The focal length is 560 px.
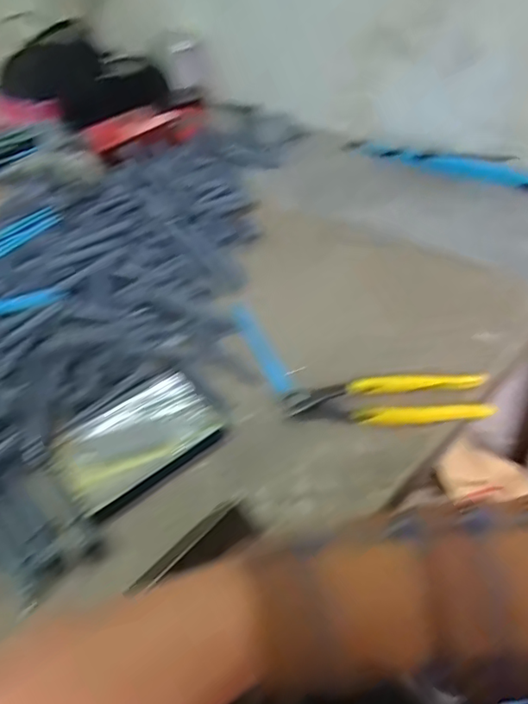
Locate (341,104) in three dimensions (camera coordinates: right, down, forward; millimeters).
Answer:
(114, -363, 820)

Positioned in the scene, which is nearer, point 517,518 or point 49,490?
point 517,518

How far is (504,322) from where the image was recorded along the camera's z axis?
0.520m

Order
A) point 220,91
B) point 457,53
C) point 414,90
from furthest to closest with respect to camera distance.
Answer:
point 220,91 → point 414,90 → point 457,53

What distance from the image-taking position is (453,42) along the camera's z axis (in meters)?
0.657

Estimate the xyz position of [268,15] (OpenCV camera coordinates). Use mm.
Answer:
(7, -490, 813)

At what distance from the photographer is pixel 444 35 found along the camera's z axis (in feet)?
2.167

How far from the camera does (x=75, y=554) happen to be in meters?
0.401

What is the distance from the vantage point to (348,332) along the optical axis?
2.053 feet

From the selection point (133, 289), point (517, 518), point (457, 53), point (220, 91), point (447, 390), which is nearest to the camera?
point (517, 518)

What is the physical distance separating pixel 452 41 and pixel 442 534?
0.630 m

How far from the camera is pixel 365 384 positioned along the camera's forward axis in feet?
1.561

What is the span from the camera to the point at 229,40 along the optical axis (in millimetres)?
876

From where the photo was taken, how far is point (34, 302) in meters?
0.549

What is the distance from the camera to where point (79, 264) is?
596 millimetres

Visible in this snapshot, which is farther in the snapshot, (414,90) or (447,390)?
(414,90)

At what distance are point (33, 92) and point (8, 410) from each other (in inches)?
33.72

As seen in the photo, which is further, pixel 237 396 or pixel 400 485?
pixel 237 396

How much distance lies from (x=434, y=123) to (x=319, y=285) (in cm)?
30.0

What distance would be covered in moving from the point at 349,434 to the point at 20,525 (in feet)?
0.858

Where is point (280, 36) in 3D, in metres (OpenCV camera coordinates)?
(0.025, -0.464, 0.820)

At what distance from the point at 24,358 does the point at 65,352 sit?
0.035m

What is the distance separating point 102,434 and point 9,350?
0.122 meters
